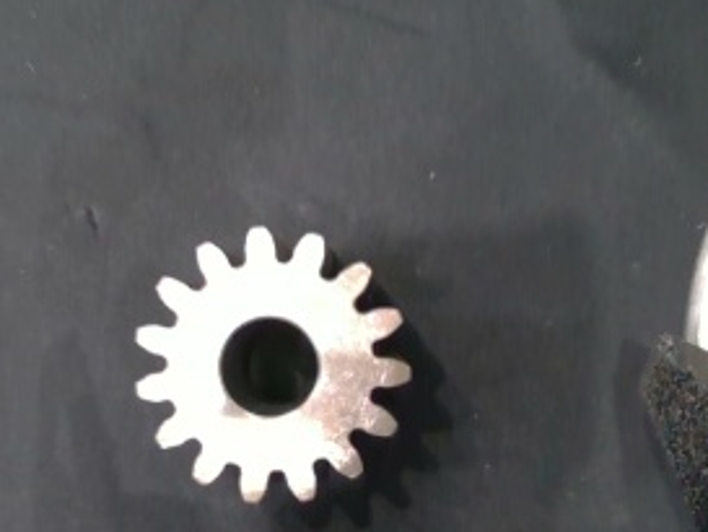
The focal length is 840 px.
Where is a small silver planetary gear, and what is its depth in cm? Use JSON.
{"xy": [268, 380], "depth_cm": 15.2}
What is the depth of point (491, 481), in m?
0.15
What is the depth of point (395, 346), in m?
0.15
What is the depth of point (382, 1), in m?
0.14
